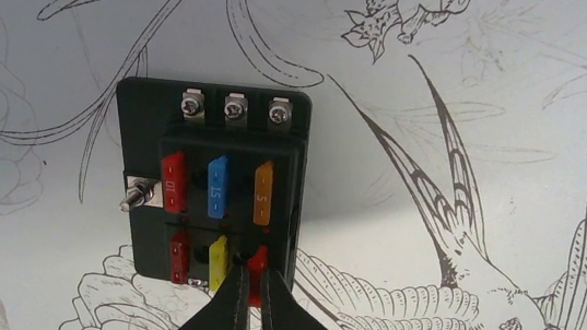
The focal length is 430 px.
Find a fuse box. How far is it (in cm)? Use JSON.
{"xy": [215, 152], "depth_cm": 13.7}
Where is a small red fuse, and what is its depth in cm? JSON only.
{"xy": [257, 263], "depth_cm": 14.3}
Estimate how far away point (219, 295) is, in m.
0.112
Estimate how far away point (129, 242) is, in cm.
19.0
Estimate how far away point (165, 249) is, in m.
0.168
